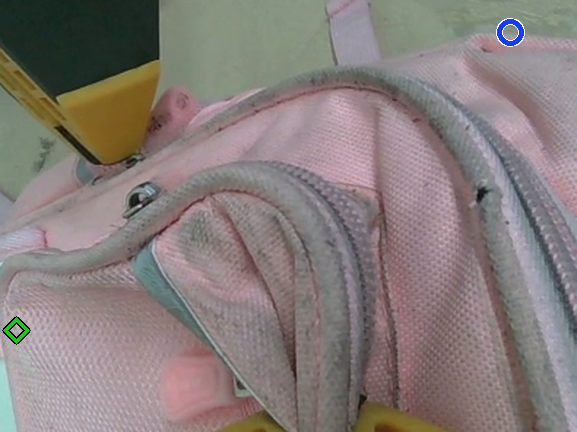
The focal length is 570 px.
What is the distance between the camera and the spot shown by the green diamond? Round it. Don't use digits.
fourteen centimetres
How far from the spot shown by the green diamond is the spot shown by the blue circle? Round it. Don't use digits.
twenty-six centimetres
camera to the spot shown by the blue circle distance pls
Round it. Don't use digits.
twenty-nine centimetres
